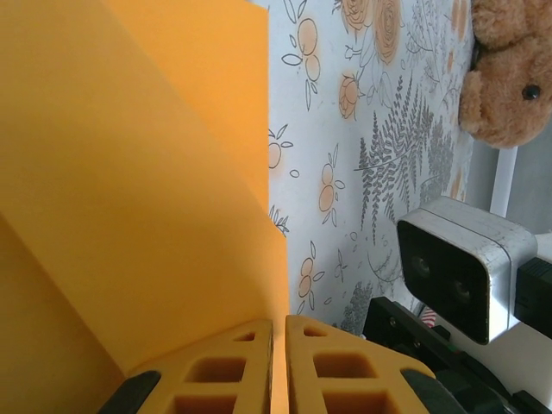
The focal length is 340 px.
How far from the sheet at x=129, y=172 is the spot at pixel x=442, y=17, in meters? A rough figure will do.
0.28

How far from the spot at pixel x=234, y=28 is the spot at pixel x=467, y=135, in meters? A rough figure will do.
0.49

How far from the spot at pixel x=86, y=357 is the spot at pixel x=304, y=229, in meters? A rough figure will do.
0.09

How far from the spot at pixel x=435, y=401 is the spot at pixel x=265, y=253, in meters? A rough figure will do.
0.05

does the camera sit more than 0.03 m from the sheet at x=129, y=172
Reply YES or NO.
YES

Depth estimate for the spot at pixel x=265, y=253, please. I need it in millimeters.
87

